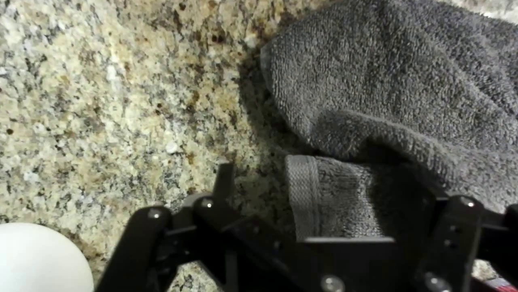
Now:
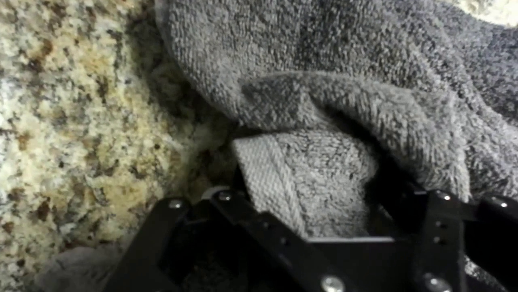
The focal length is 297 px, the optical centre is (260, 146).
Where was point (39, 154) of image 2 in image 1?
[201, 165]
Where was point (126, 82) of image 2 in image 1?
[247, 113]
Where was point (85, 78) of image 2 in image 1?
[221, 113]
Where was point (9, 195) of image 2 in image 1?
[187, 192]
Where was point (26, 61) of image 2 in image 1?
[184, 107]
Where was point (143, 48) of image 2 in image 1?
[256, 88]
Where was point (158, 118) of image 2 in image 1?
[271, 135]
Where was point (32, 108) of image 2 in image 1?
[192, 137]
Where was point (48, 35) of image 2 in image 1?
[195, 87]
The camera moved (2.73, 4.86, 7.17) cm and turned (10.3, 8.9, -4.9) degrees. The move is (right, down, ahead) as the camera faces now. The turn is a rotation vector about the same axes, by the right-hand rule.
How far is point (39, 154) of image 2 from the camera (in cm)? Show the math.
In image 1: (201, 165)
Lens distortion: small
With the camera's turn undone = (201, 165) rotated by (-10.3, -8.9, 4.9) degrees = (145, 214)
Parallax in x = 145 − 39 = 106 px
Pixels from centre = 145 − 260 = -115 px
Depth = (focal length × move right − pixels from centre × move ahead) / parallax = (297 × 2.73 − (-115) × 7.17) / 106 = (810.81 − (-824.55)) / 106 = 1635.36 / 106 = 15.4 cm
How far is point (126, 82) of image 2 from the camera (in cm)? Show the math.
In image 1: (247, 113)
Lens distortion: small
With the camera's turn undone = (247, 113) rotated by (-10.3, -8.9, 4.9) degrees = (201, 163)
Parallax in y = 163 − 82 = 81 px
Pixels from centre = 163 − 146 = 17 px
Depth = (focal length × move down − pixels from centre × move ahead) / parallax = (297 × 4.86 − 17 × 7.17) / 81 = (1443.42 − 121.89) / 81 = 1321.53 / 81 = 16.3 cm
